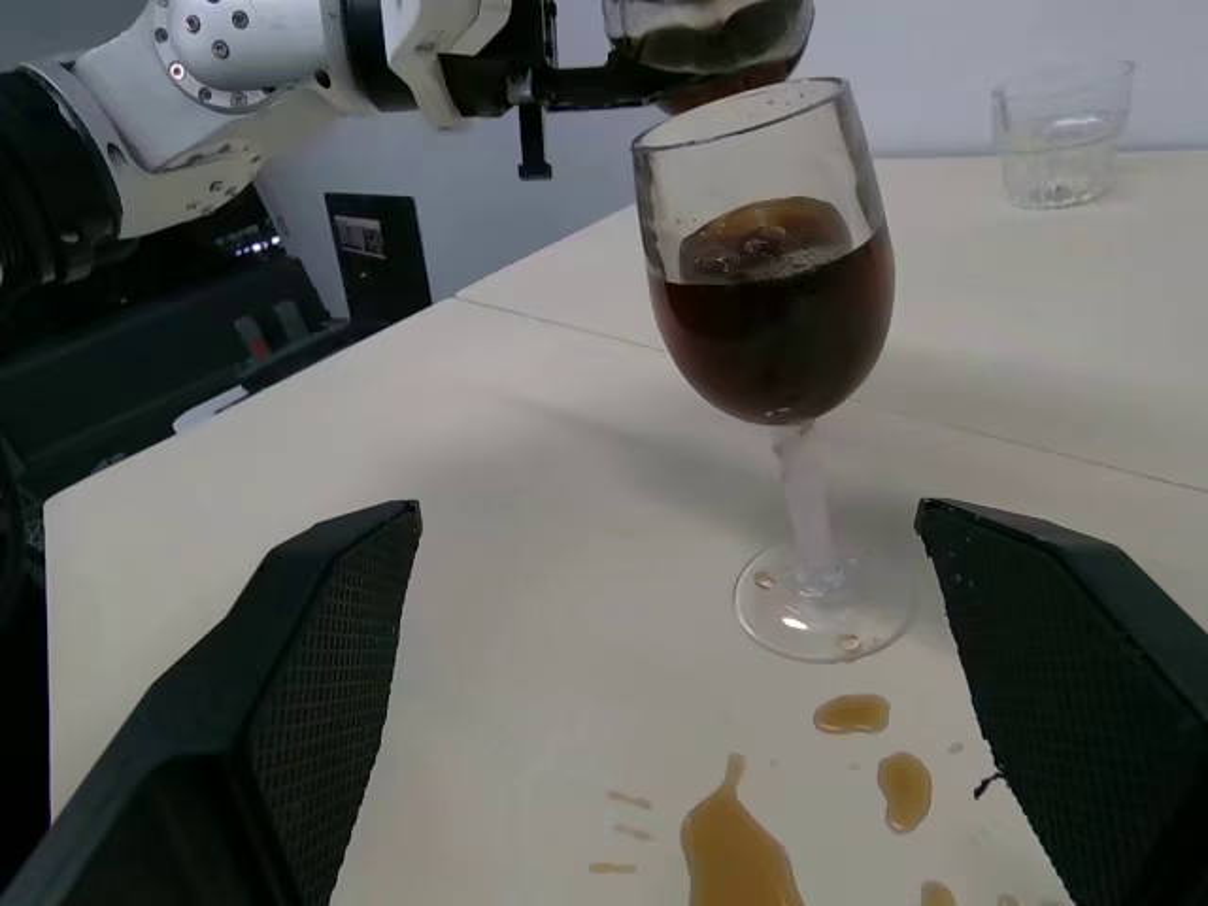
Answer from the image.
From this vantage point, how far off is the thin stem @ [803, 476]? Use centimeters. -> 24.0
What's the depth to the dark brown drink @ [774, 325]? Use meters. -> 0.194
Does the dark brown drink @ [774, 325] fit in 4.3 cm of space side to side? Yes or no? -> No
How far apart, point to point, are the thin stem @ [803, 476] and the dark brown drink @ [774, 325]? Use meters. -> 0.064
